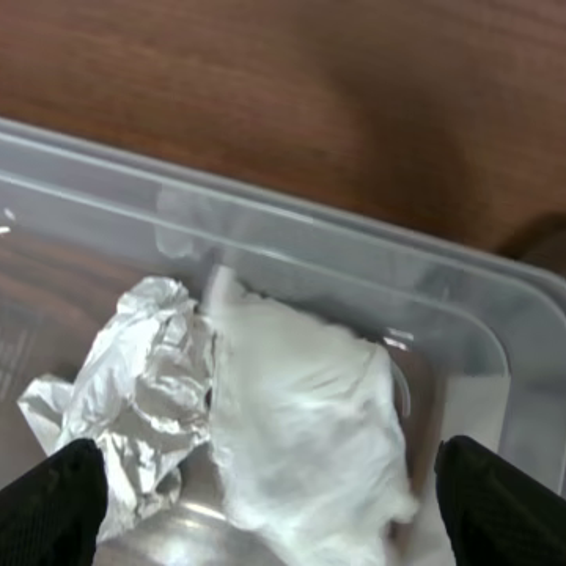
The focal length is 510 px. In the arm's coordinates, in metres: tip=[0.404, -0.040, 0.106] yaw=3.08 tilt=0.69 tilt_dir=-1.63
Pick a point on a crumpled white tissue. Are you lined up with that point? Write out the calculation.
Crumpled white tissue: at (294, 411)
Where the gripper would land, going straight down: (264, 438)
Error right in the picture ≈ 0.010 m
Error up in the picture ≈ 0.010 m
Picture right, in the arm's axes = (cos(yaw), sin(yaw)) = (cos(3.08), sin(3.08)) = (-0.998, 0.062)
Picture up, in the arm's axes = (-sin(yaw), cos(yaw)) = (-0.062, -0.998)
Move = error right · picture right + error up · picture up = 0.010 · (-0.998, 0.062) + 0.010 · (-0.062, -0.998) = (-0.011, -0.009) m
Goal = tip + move = (0.404, -0.040) + (-0.011, -0.009) = (0.393, -0.049) m
Distance to move = √((-0.011)² + (-0.009)²) = 0.014 m
Lined up (within 0.02 m)? 0.014 < 0.02, so yes
